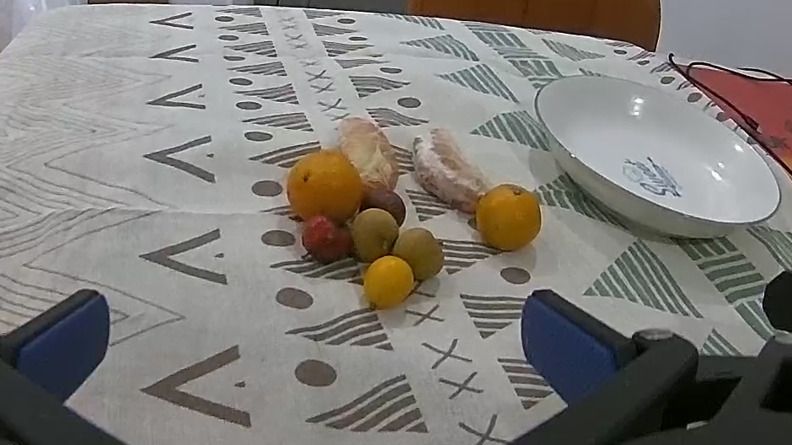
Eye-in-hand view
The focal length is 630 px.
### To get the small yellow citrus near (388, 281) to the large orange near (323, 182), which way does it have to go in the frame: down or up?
up

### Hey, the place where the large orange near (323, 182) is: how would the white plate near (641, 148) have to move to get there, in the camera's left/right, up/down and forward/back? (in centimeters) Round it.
left by 26 / down by 2 / back by 14

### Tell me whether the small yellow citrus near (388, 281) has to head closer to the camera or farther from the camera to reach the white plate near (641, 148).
farther

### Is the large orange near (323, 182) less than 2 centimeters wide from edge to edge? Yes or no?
No.

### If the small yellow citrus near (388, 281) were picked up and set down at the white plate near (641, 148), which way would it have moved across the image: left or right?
right

